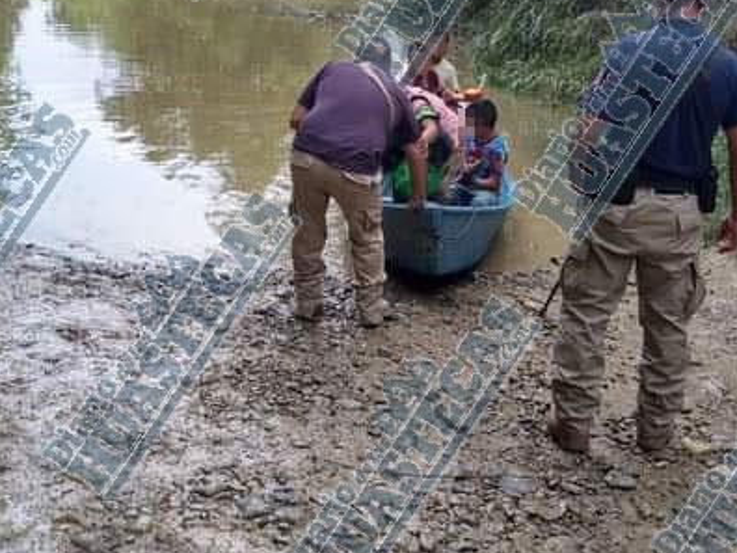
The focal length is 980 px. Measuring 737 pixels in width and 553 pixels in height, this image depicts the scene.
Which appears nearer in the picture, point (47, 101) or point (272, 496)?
point (272, 496)

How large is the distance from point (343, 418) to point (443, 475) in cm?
72

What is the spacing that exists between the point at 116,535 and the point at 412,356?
2219mm

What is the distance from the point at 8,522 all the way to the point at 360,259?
2535 mm

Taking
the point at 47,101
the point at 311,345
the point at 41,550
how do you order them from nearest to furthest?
the point at 41,550 < the point at 311,345 < the point at 47,101

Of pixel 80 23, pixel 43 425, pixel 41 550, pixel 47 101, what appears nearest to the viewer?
pixel 41 550

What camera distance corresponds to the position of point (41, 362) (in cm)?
540

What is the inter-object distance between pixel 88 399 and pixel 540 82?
369 inches

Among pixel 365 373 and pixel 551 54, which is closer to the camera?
pixel 365 373

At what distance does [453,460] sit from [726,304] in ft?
9.22

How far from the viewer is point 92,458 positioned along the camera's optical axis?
4496mm

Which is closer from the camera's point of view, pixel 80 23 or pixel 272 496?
pixel 272 496

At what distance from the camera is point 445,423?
4946 mm

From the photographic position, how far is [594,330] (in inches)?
168

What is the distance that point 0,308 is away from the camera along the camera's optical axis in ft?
19.9

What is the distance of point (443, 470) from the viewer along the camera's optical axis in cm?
451

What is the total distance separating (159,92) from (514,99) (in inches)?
187

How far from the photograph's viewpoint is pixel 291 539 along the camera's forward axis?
13.1 ft

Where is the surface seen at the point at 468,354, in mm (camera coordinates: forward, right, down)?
(5786, 587, 454)

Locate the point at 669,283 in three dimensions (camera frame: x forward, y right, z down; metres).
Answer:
(4.14, 1.28, 0.03)

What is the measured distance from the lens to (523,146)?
35.5 ft

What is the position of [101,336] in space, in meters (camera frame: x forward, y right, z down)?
(5.79, -1.53, 0.33)

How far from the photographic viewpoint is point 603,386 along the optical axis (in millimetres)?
5335
